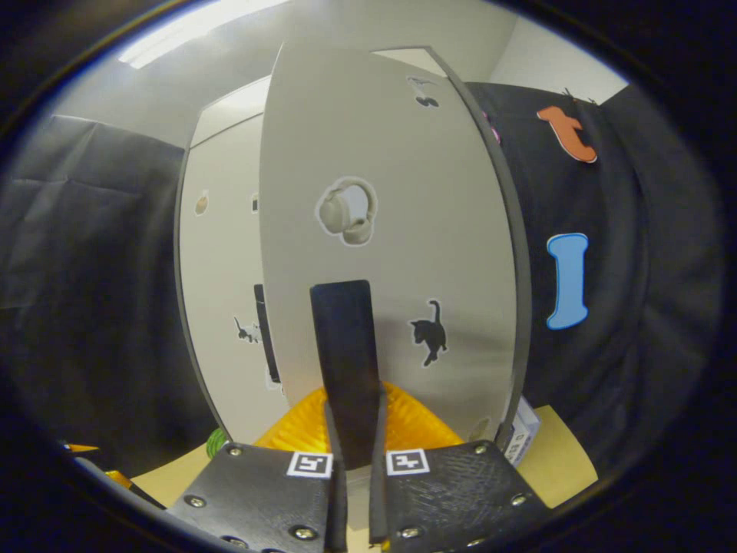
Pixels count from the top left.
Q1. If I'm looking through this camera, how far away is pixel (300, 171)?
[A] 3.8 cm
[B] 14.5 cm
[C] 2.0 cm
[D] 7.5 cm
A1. B

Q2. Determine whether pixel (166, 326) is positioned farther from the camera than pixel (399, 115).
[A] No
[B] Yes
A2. B

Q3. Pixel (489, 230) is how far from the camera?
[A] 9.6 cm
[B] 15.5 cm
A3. B

